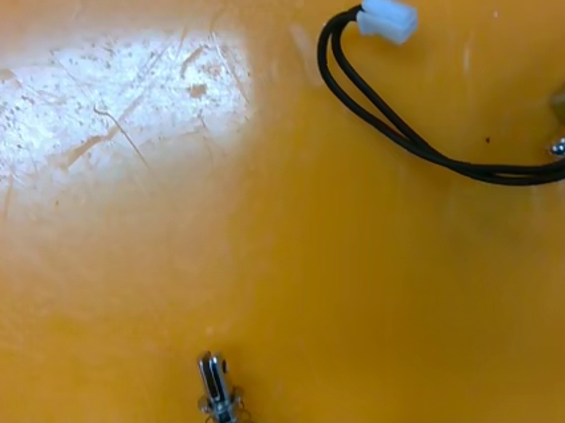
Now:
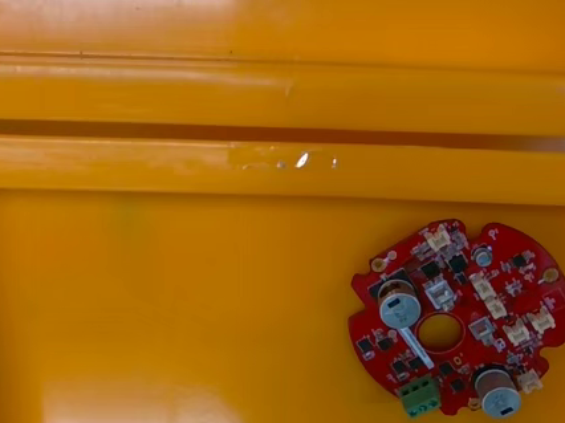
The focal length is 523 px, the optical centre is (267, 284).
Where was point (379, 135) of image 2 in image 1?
out of view
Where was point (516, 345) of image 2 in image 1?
out of view
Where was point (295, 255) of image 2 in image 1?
out of view
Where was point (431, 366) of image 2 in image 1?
out of view
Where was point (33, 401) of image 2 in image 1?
out of view
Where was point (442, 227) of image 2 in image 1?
out of view
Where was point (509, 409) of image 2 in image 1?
out of view
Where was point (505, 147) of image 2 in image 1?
out of view
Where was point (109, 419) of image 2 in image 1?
out of view
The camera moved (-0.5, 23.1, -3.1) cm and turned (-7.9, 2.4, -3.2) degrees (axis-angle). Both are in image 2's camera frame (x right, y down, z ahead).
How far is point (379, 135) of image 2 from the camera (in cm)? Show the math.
In image 1: out of view, so can't triangulate
Depth by eye ≈ 14.6 cm
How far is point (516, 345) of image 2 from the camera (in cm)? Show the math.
In image 1: out of view, so can't triangulate
Depth by eye ≈ 22.1 cm
